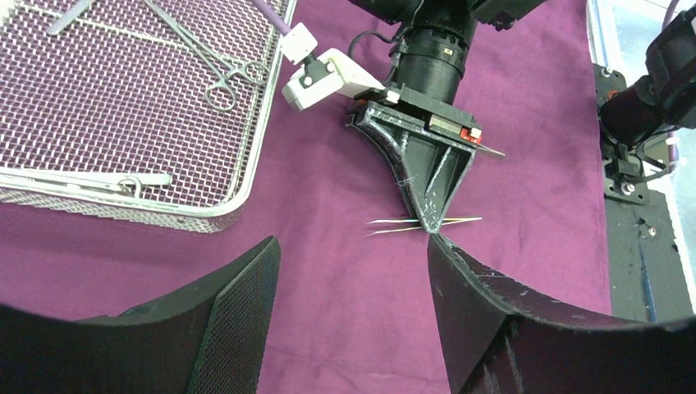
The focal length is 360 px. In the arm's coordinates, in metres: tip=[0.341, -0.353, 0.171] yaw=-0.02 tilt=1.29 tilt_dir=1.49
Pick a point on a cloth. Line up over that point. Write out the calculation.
Cloth: at (85, 266)
Spot straight below the gripper: (314, 294)
Gap right in the picture ≈ -0.164 m
Gap up in the picture ≈ 0.012 m
Picture right, in the arm's axes = (cos(yaw), sin(yaw)) = (cos(-0.02), sin(-0.02)) = (1.000, -0.020)
Picture up, in the arm's axes = (-sin(yaw), cos(yaw)) = (0.020, 1.000)
Move = gap right × picture right + gap up × picture up = -0.164 × (1.000, -0.020) + 0.012 × (0.020, 1.000) = (-0.164, 0.015) m
New position = tip + move = (0.341, -0.353) + (-0.164, 0.015) = (0.177, -0.338) m
Length of the move = √((-0.164)² + 0.015²) = 0.165 m
Lined up to begin with (within 0.02 m)? 0.165 ≥ 0.02, so no
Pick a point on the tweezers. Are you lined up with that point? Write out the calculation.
Tweezers: at (451, 221)
Spot straight below the gripper: (314, 294)
Gap right in the picture ≈ 0.128 m
Gap up in the picture ≈ 0.073 m
Picture right, in the arm's axes = (cos(yaw), sin(yaw)) = (cos(-0.02), sin(-0.02)) = (1.000, -0.020)
Picture up, in the arm's axes = (-sin(yaw), cos(yaw)) = (0.020, 1.000)
Move = gap right × picture right + gap up × picture up = 0.128 × (1.000, -0.020) + 0.073 × (0.020, 1.000) = (0.129, 0.070) m
New position = tip + move = (0.341, -0.353) + (0.129, 0.070) = (0.470, -0.283) m
Length of the move = √(0.129² + 0.070²) = 0.147 m
Lined up (within 0.02 m)? 0.147 ≥ 0.02, so no
